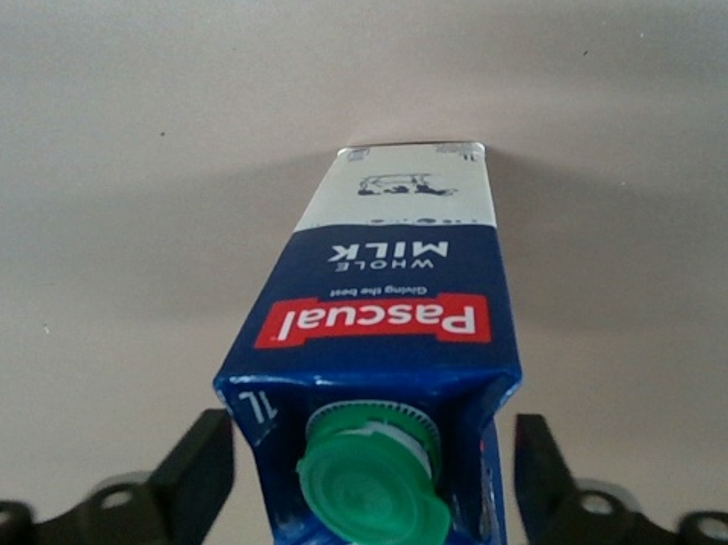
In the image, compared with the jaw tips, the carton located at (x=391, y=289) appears higher.
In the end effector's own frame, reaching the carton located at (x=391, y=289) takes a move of 5 millimetres right, 47 millimetres up and 1 millimetre forward.
